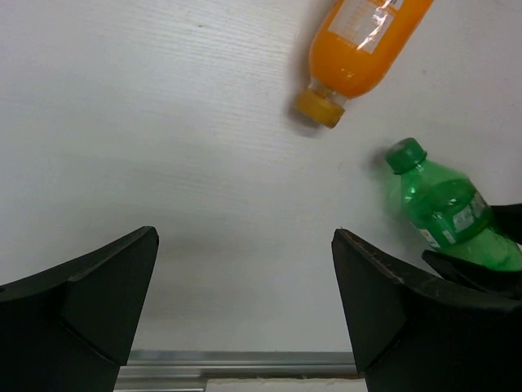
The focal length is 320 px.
How far across, left or right, is the orange bottle at (x=363, y=34) from the jaws in mm?
=> Roughly 80 millimeters right for the orange bottle at (x=363, y=34).
How far in front of the tool tip does the green bottle at (x=441, y=202) sit along the gripper's pointing direction, ignoring sideways offset in mm?
=> 91 millimeters.
Forward gap along the approach axis between gripper tips and the orange bottle at (x=363, y=34) in mm?
=> About 148 millimeters.
How far does the green bottle at (x=441, y=202) sit to either side of the jaws in mm?
=> 166 millimeters right, roughly.
